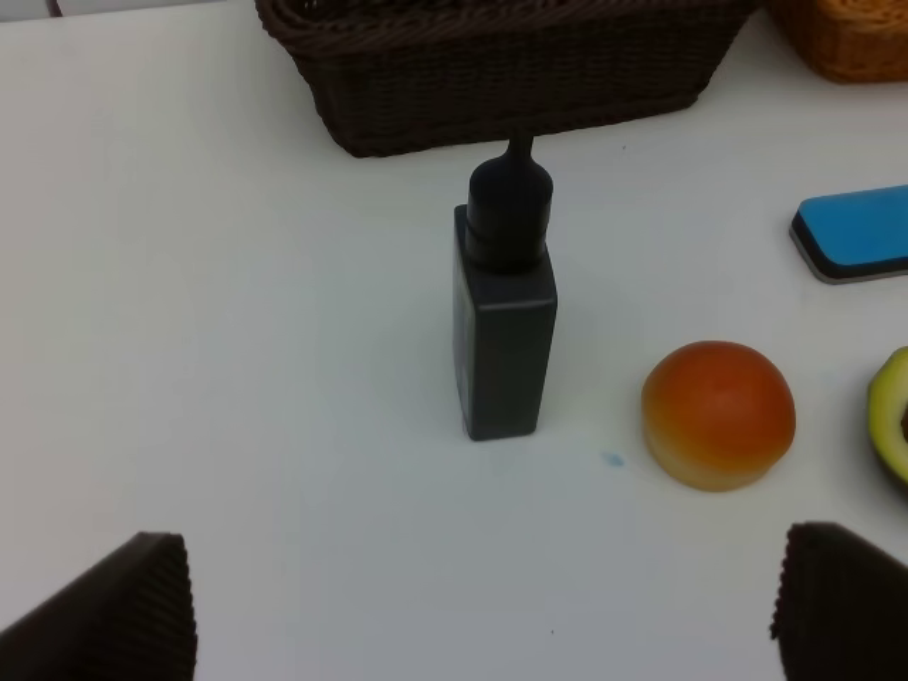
How far from the dark basket at pixel (405, 74) is the orange-red fruit at pixel (717, 400)? Write numbers in words.
Answer: twenty-six centimetres
What width must the gripper clear to close on the orange-red fruit? Write numbers in words.
Answer: six centimetres
Which one is closer up, the tan basket at pixel (853, 41) or the bottle?
Answer: the bottle
